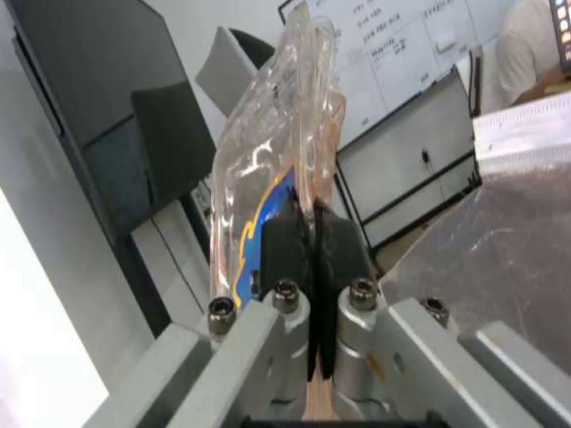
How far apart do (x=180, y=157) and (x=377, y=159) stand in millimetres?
2244

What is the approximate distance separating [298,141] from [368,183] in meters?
2.949

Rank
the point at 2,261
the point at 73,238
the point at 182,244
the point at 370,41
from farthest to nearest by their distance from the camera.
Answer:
1. the point at 370,41
2. the point at 182,244
3. the point at 73,238
4. the point at 2,261

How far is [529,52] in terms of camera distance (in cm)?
152.5

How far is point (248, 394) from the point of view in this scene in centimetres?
6.6

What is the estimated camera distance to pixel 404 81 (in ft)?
8.571

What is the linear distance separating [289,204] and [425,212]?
3176 mm

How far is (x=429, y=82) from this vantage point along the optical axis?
2624 mm

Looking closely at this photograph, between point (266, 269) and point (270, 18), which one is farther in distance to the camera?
point (270, 18)

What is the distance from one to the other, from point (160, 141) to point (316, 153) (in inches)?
35.92

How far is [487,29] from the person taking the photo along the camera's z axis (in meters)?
2.606

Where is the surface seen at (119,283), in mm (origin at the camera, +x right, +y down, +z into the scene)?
(-456, 143, 865)

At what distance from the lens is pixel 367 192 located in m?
2.998

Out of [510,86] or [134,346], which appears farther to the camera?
[510,86]

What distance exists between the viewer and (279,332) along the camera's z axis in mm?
81

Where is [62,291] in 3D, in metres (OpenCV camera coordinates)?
(-0.496, 0.129, 0.693)

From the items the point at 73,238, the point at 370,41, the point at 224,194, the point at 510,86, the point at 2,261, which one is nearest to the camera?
the point at 224,194

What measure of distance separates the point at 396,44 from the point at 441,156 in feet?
2.956

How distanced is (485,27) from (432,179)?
0.995 meters

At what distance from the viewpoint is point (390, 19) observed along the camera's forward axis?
254.6 cm

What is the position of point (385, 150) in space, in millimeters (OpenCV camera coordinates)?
(901, -433, 2934)

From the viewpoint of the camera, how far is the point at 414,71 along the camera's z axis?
8.555 feet

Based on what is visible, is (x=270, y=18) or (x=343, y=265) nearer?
(x=343, y=265)
